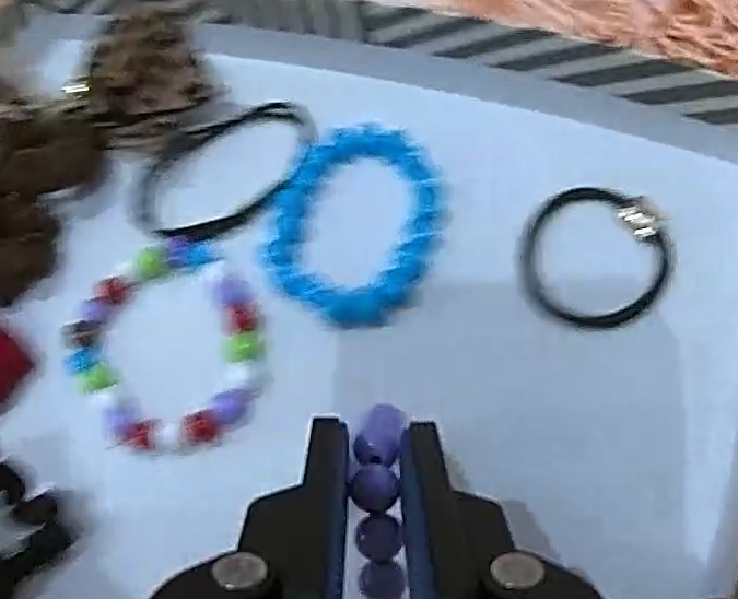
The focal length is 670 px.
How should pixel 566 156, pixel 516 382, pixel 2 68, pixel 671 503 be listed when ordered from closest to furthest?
pixel 671 503 → pixel 516 382 → pixel 566 156 → pixel 2 68

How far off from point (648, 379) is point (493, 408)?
1.71 inches

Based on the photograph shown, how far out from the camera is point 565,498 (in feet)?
0.53

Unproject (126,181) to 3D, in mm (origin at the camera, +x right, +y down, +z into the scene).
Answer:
(-90, -43, 236)

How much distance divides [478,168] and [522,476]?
9.7cm

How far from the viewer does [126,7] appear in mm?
247

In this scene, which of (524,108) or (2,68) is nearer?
(524,108)

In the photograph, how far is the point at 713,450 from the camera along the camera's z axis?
6.21 inches

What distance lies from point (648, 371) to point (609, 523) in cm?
4.3

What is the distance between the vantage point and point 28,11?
265 mm

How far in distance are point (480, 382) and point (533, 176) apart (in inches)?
2.69

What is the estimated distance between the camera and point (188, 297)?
0.21 meters

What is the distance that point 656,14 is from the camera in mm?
217

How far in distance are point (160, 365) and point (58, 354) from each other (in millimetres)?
41

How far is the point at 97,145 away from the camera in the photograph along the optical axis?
0.23 meters

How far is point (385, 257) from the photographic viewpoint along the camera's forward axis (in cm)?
20.1

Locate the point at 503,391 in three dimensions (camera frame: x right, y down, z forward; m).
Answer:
(0.036, 0.025, 0.177)

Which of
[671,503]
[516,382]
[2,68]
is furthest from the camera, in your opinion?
[2,68]

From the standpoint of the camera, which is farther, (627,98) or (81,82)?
(81,82)

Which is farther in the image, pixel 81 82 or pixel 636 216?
pixel 81 82

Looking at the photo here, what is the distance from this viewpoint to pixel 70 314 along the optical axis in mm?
216

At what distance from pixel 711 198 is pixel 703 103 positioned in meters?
0.03

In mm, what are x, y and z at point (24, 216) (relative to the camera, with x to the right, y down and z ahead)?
(-125, -29, 219)
